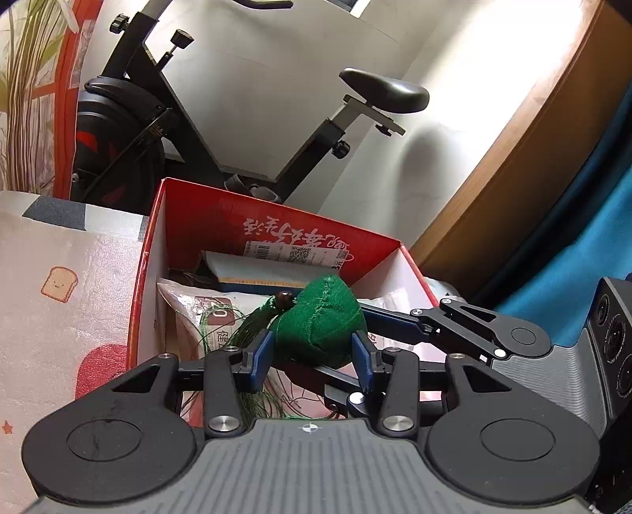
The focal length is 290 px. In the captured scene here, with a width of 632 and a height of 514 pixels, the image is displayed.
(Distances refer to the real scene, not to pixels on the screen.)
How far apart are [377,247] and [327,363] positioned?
0.855ft

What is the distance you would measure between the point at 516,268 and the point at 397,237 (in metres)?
0.391

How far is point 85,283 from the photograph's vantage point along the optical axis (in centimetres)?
25.6

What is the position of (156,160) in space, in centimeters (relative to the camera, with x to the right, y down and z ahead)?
(-40.5, -28.0, 66.4)

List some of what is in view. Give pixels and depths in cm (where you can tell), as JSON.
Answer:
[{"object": "exercise bike", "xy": [316, 138], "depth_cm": 74.3}, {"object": "green tassel", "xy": [252, 322]}, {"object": "open red box", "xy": [276, 209], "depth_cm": 29.9}, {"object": "green cloth pouch", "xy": [324, 320], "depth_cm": 14.3}, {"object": "flat white carton", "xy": [257, 272], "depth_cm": 30.3}]

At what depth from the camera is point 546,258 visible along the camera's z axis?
642 millimetres

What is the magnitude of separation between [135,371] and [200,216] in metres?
0.222

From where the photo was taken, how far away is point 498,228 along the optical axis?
25.54 inches

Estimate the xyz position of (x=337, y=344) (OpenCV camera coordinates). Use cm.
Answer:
(1.3, 3.8, 14.1)

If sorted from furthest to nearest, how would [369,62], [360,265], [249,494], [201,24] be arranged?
[369,62]
[201,24]
[360,265]
[249,494]

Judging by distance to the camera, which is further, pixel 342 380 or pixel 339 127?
pixel 339 127

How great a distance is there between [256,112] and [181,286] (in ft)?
2.857

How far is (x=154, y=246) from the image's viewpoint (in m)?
0.201

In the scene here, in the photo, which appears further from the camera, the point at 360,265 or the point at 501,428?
the point at 360,265

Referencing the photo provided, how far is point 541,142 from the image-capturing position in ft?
1.542

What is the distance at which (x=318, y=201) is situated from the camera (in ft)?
4.062

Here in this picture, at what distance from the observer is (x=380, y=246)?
14.95 inches

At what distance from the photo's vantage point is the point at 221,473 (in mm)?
44
